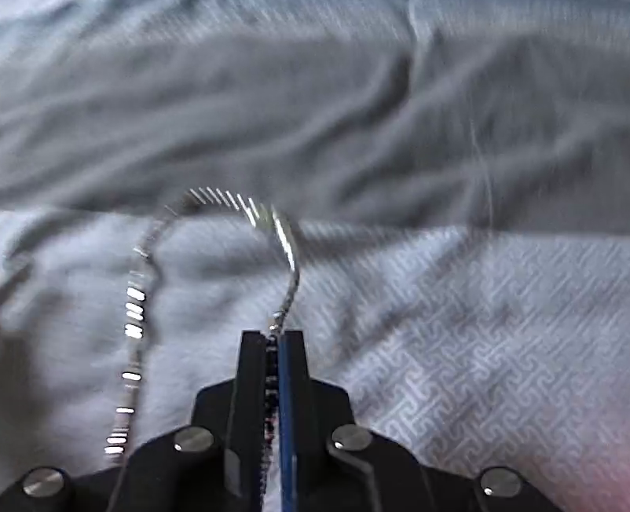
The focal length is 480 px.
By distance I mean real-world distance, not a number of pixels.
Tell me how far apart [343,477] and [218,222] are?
0.472ft

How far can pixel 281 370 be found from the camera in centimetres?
10.7

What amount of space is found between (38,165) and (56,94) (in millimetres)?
73

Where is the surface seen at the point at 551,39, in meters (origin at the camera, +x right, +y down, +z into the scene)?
(0.154, -0.133, 0.259)

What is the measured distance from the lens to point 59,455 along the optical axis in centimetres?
14.7

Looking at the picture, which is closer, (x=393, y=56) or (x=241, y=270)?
(x=241, y=270)

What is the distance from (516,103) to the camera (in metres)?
0.23

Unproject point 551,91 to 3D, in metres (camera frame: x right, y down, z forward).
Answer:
(0.131, -0.086, 0.230)

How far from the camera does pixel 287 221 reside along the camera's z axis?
20.0cm

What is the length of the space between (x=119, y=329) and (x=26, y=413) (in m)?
0.05

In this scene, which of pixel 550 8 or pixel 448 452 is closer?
pixel 448 452

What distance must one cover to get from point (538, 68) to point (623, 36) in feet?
0.32

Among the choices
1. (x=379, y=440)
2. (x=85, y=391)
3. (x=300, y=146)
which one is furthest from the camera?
(x=300, y=146)

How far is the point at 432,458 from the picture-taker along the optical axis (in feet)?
0.46

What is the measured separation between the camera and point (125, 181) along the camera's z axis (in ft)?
0.73

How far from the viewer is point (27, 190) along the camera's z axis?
22.6 cm

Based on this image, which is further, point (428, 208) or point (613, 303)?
point (428, 208)

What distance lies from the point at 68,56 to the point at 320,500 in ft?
1.17

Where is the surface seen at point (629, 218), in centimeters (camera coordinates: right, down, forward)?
(13.8, -1.3, 17.8)

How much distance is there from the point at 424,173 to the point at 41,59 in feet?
1.01

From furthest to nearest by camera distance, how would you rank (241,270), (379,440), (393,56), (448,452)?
(393,56) → (241,270) → (448,452) → (379,440)

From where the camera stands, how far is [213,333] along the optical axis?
0.571 feet

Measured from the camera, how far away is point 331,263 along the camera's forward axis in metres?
0.19
